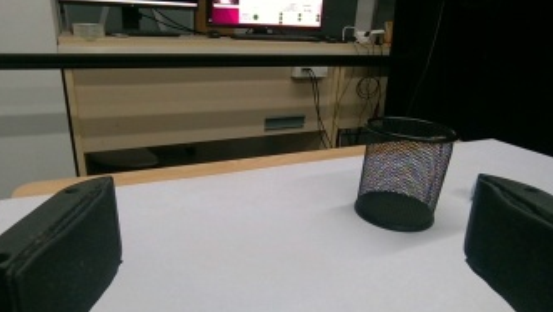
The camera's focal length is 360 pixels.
Input: Is it the cup near (x=403, y=172) or the spot at (x=309, y=27) that's farther from the camera?
(1) the cup near (x=403, y=172)
(2) the spot at (x=309, y=27)
Output: (2)
Input: Camera-wise, the spot at (x=436, y=227) or the spot at (x=184, y=24), which is closer?
(1) the spot at (x=436, y=227)
(2) the spot at (x=184, y=24)
Output: (1)
Input: If you measured from the camera, would the spot at (x=281, y=84) or the spot at (x=79, y=299) be closer?
(1) the spot at (x=281, y=84)
(2) the spot at (x=79, y=299)
Output: (2)
Input: Range to the spot at (x=229, y=90)?
(1) 85 cm
(2) 154 cm
Output: (2)
